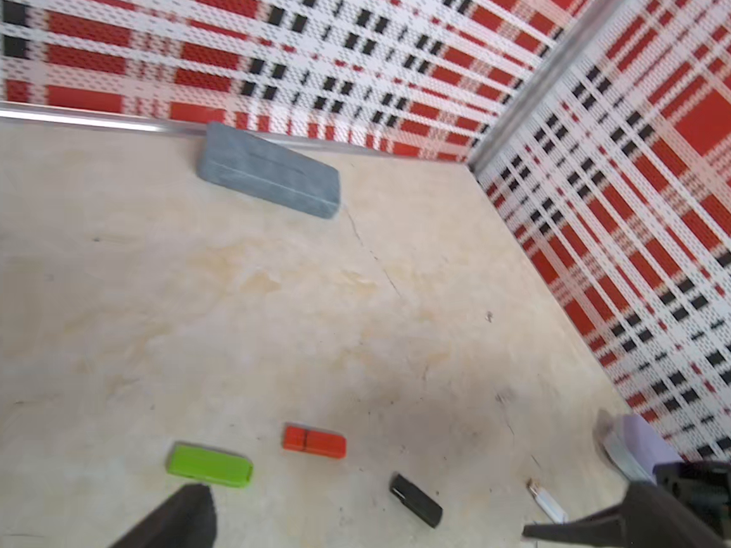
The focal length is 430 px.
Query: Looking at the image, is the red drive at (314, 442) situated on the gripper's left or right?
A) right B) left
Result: B
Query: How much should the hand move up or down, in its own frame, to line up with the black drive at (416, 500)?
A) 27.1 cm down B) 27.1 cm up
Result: A
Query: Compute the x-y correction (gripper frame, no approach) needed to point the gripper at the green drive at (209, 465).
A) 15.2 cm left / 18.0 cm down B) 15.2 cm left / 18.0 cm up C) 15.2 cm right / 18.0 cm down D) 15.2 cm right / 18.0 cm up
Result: A
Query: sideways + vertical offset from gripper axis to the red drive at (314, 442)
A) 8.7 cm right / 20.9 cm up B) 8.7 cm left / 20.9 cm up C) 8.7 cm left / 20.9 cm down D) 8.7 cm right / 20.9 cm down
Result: C
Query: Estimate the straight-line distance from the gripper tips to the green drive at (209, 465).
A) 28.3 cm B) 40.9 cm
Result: A
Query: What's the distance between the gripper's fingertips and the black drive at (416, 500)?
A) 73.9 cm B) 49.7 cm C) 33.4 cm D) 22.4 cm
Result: C
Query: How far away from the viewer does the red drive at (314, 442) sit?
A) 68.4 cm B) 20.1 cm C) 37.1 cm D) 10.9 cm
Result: C
